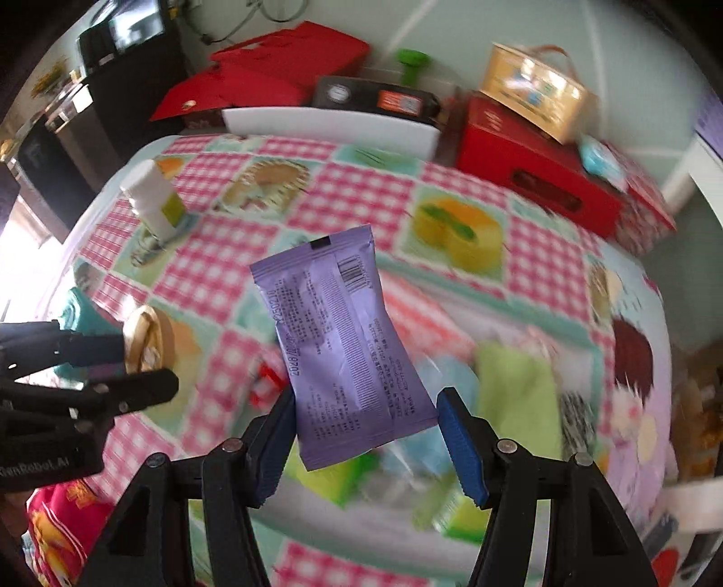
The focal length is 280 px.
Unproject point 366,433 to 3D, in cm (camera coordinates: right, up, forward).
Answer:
(0.0, -4.6, 10.4)

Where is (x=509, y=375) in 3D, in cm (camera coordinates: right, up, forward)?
(11.4, -4.5, 19.8)

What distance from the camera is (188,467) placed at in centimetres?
6.5

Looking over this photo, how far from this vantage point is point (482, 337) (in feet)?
0.78

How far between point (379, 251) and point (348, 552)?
0.909ft

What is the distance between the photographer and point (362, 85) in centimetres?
30.8

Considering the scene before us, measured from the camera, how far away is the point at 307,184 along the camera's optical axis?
31.3cm

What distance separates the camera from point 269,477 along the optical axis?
7.3cm

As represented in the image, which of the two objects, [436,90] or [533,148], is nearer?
[533,148]

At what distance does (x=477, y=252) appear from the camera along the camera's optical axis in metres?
0.28

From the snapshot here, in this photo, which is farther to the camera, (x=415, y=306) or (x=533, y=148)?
(x=533, y=148)

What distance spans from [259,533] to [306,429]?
6.22 inches

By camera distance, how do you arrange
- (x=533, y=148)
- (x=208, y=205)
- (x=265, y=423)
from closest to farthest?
(x=265, y=423)
(x=208, y=205)
(x=533, y=148)

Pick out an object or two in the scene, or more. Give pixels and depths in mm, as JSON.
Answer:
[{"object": "purple sachet", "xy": [344, 343], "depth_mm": 112}]

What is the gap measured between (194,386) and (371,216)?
25.1 centimetres

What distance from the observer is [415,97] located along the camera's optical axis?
31.1cm

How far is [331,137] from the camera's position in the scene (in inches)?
15.24

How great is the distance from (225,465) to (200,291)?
23.9 cm
